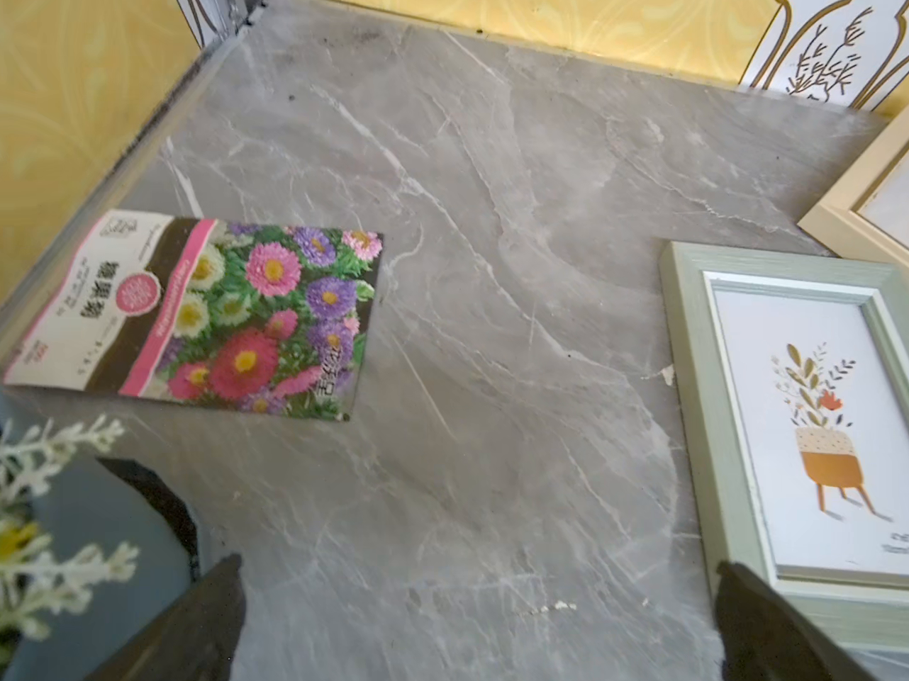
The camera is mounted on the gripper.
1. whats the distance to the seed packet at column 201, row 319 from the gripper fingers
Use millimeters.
The seed packet at column 201, row 319 is 227 mm away.
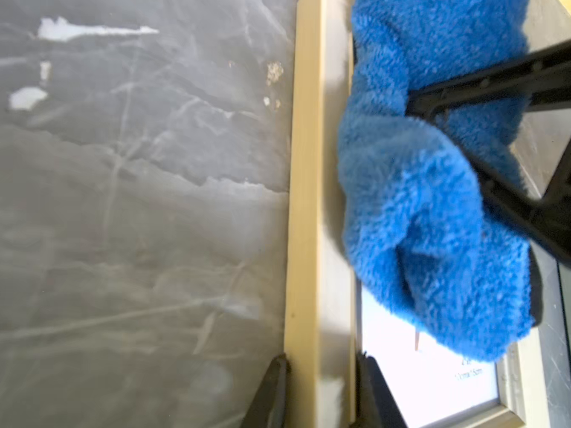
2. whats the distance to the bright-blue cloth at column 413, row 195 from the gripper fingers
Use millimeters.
The bright-blue cloth at column 413, row 195 is 64 mm away.
